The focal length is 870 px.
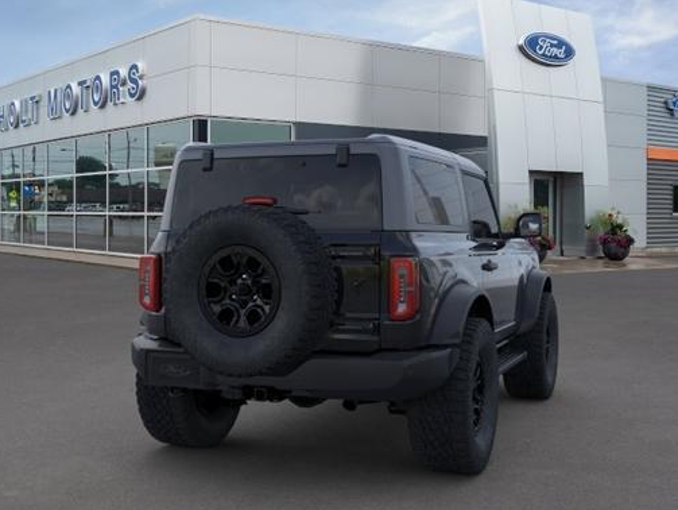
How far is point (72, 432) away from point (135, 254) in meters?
17.4

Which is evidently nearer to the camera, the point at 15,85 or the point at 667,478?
the point at 667,478

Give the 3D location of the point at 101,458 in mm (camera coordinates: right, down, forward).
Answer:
(-1396, 1193, 5140)

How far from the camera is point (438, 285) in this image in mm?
4630

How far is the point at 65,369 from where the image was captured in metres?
7.91

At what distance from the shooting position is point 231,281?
442 centimetres

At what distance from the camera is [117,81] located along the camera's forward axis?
23089 mm

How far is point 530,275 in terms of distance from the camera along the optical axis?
6.74 m

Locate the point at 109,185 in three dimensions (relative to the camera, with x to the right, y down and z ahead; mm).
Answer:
(-6362, -1927, 24083)

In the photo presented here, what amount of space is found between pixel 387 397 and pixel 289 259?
33.2 inches

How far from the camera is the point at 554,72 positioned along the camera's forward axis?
2409 cm

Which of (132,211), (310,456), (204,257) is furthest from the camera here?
(132,211)

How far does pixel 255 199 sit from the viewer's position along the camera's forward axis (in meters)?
4.60

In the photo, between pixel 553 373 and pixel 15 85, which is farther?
pixel 15 85

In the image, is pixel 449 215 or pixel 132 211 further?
pixel 132 211

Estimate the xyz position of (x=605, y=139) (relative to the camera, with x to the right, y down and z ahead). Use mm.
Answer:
(7978, -3447, 26097)

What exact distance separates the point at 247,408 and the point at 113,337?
12.6 feet

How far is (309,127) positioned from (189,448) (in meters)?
16.7

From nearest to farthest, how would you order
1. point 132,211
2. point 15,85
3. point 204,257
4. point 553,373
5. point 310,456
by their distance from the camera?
1. point 204,257
2. point 310,456
3. point 553,373
4. point 132,211
5. point 15,85

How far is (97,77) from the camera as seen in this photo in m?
24.0

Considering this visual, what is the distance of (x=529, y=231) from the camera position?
20.9 feet

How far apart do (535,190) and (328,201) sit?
20731 millimetres

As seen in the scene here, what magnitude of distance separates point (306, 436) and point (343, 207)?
5.72 feet
